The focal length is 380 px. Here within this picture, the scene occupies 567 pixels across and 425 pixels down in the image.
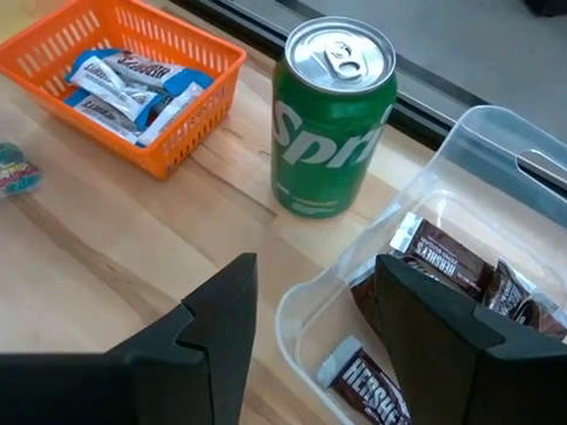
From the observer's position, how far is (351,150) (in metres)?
0.202

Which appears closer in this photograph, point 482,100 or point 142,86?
point 142,86

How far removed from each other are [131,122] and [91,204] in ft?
0.228

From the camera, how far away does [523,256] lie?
10.61 inches

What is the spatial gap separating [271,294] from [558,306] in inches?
7.06

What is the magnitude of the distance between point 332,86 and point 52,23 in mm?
247

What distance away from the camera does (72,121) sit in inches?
11.17

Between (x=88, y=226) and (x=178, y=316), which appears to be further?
(x=88, y=226)

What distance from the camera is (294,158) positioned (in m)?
0.217

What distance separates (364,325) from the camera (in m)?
0.240

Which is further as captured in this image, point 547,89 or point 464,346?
point 547,89

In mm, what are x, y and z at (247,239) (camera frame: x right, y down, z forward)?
(-25, 19, 270)

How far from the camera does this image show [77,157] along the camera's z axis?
299 mm

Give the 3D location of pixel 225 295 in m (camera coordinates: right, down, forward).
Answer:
(-0.012, 0.017, 0.079)

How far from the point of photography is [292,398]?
223 mm

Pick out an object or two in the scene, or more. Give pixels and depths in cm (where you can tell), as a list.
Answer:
- clear basket (527, 224)
- sweet (14, 169): 27.9 cm

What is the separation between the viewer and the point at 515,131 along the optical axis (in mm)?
230

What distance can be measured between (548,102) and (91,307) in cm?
178.4
